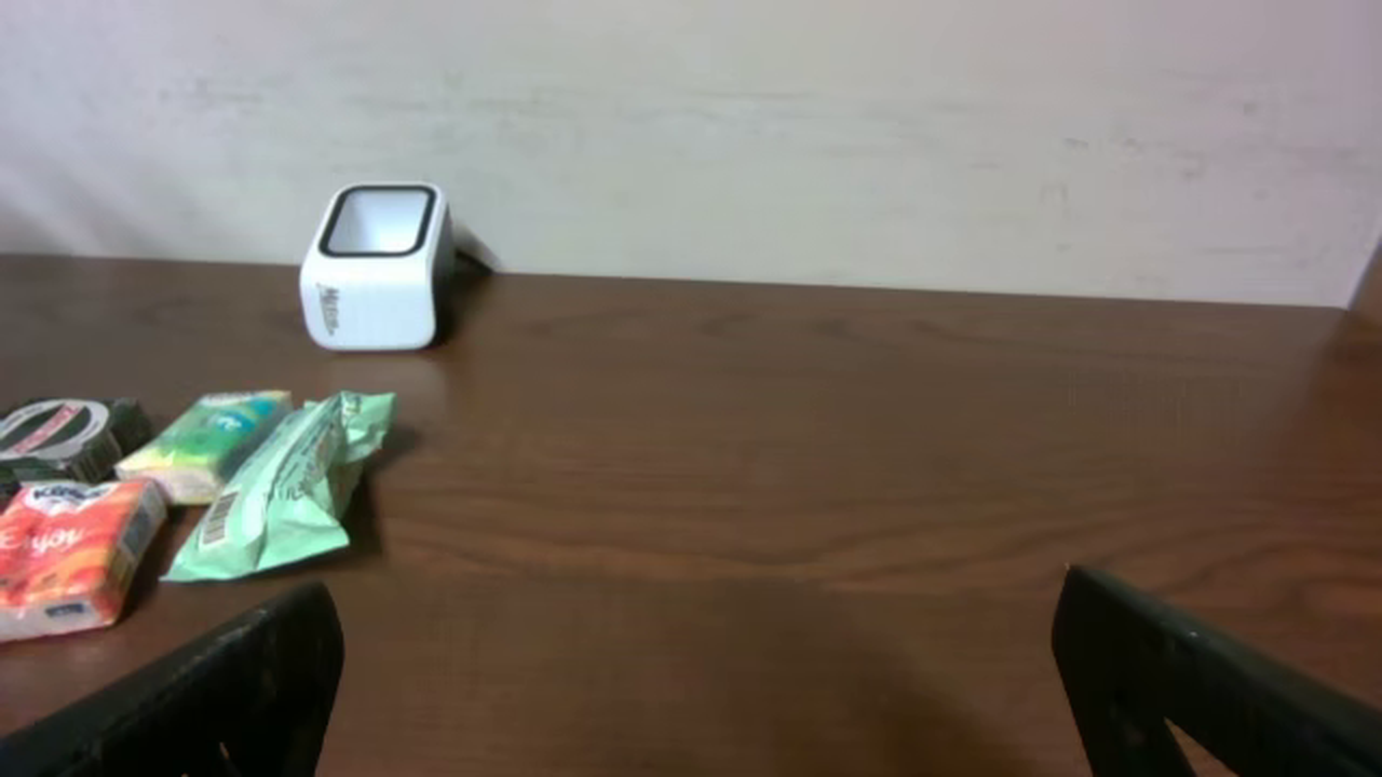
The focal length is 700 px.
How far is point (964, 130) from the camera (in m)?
0.544
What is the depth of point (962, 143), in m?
0.549
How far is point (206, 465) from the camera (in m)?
0.332
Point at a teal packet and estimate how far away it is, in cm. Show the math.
Position in the image: (271, 521)
Endpoints: (238, 577), (378, 396)
Apparent size = sqrt((378 - 238)^2 + (577 - 396)^2) = 229 px
Real size: about 10.5 cm
Distance from the camera = focal length * real size / apparent size = 700 * 10.5 / 229 = 32.1 cm
